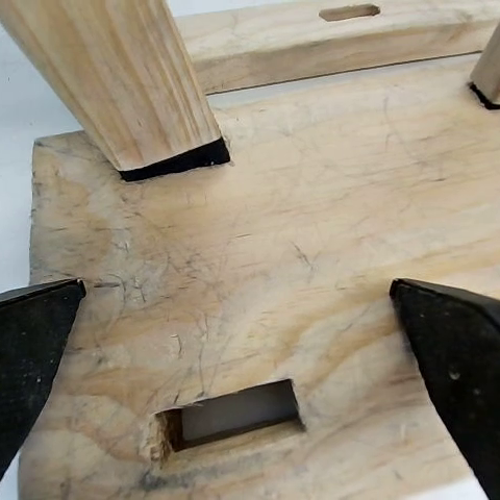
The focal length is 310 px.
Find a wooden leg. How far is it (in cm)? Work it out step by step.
Pixel: (113, 56)
Endpoints: (70, 109), (175, 27)
Size in the image = √((175 - 70)² + (109 - 27)²) = 133 px
Actual size ≈ 4.1 cm
Depth = focal length · actual size / size in the image = 310 · 4.1 / 133 = 9.6 cm
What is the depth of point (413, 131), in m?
0.122
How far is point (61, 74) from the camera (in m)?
0.090
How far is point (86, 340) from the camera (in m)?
0.090
